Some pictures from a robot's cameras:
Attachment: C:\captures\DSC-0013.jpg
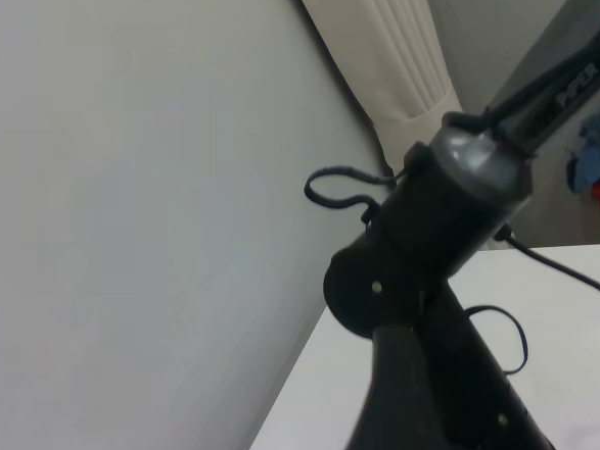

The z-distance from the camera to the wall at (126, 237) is 66cm.
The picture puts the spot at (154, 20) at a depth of 71cm.
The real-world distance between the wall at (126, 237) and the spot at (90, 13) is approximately 23cm.
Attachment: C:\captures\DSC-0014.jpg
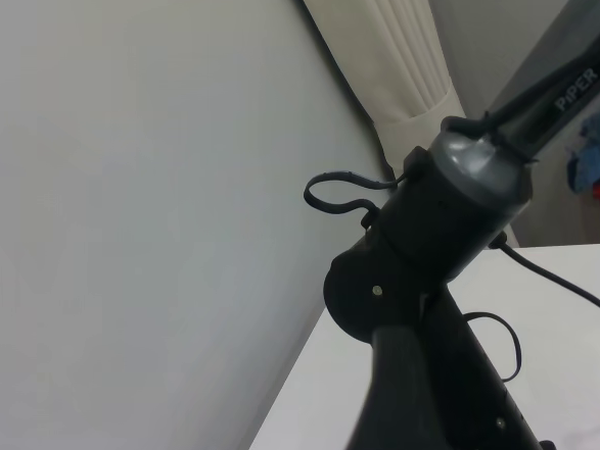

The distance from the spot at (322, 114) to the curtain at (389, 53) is 14cm.
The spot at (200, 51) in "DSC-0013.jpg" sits 77cm from the camera.
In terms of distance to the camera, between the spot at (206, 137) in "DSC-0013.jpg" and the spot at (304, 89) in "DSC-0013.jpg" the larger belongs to the spot at (304, 89) in "DSC-0013.jpg".
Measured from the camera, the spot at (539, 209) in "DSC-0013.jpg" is 134cm away.
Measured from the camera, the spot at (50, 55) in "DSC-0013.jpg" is 60cm away.
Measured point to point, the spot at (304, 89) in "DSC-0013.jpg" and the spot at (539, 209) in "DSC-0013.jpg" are 66cm apart.
